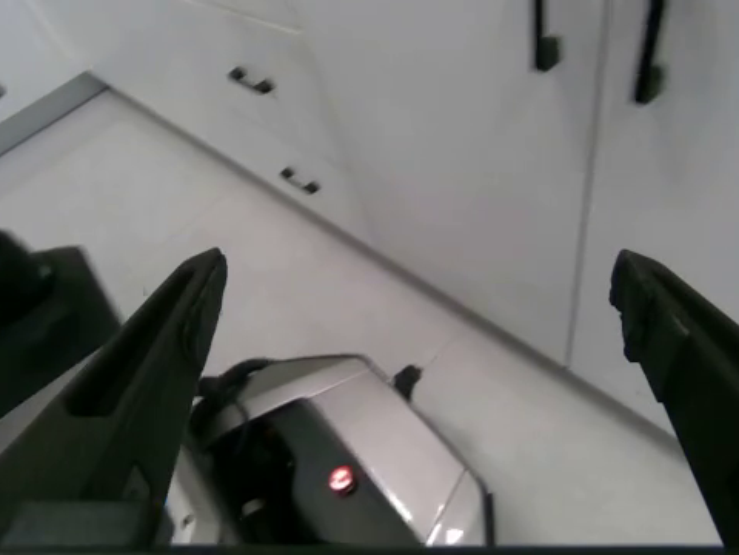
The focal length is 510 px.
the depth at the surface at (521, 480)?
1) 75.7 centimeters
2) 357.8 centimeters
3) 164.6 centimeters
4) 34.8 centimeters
1
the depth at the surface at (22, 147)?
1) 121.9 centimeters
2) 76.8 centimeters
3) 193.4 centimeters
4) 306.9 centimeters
3
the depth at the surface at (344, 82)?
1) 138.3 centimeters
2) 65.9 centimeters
2
